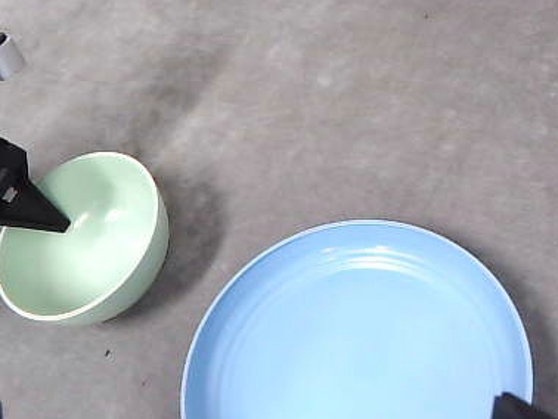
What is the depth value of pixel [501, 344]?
Roughly 36.1 cm from the viewpoint.
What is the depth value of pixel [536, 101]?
Roughly 45.0 cm from the viewpoint.
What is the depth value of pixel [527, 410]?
Roughly 11.1 cm from the viewpoint.
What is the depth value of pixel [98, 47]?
Roughly 67.1 cm from the viewpoint.
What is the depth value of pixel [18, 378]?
Roughly 47.8 cm from the viewpoint.
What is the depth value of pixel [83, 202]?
Roughly 51.4 cm from the viewpoint.
